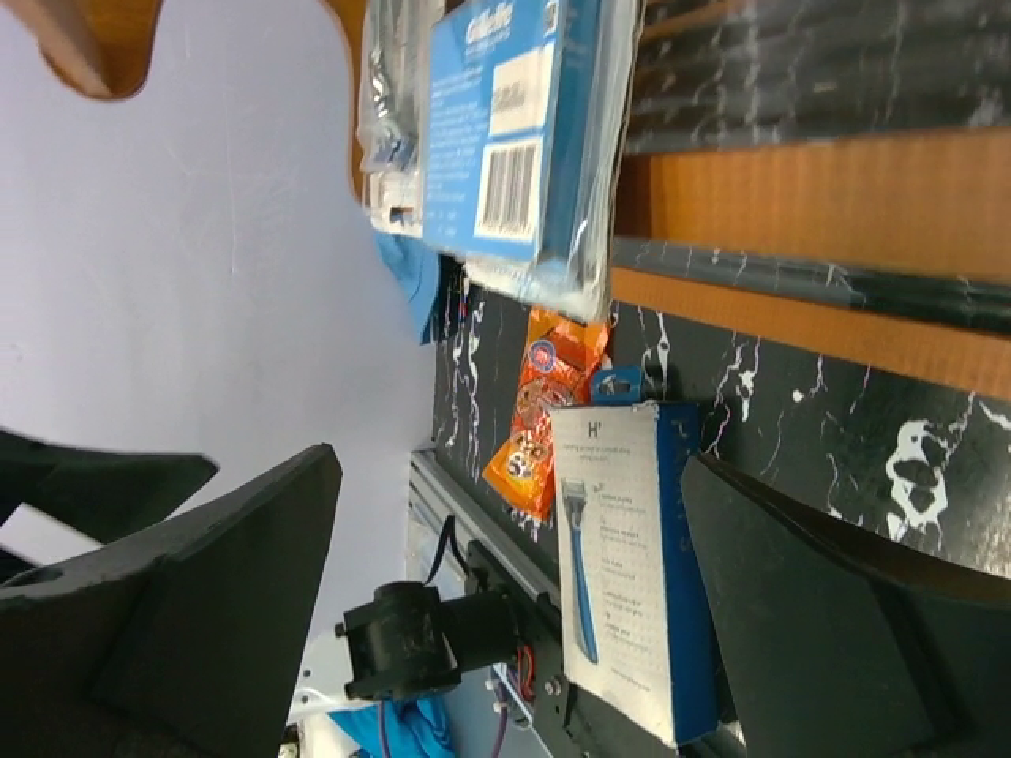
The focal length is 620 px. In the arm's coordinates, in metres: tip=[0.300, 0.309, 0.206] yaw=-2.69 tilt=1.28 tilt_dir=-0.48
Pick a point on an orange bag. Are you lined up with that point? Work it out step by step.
Orange bag: pixel (563, 356)
Where the gripper would land if it went straight down: (955, 434)
Offset right in the picture ≈ -0.249 m
Offset up in the picture ≈ 0.043 m
Picture right, in the arm's axes = (cos(yaw), sin(yaw)) = (cos(-2.69), sin(-2.69)) = (-0.900, -0.436)
Picture up, in the arm's axes = (-sin(yaw), cos(yaw)) = (0.436, -0.900)
Move = offset right * picture right + offset up * picture up = -0.249 * (-0.900, -0.436) + 0.043 * (0.436, -0.900) = (0.243, 0.070) m
New position = tip + move = (0.300, 0.309) + (0.243, 0.070) = (0.543, 0.379) m
Distance to move = sqrt(0.243^2 + 0.070^2) = 0.253 m
Lined up (within 0.02 m)? 0.253 >= 0.02, so no
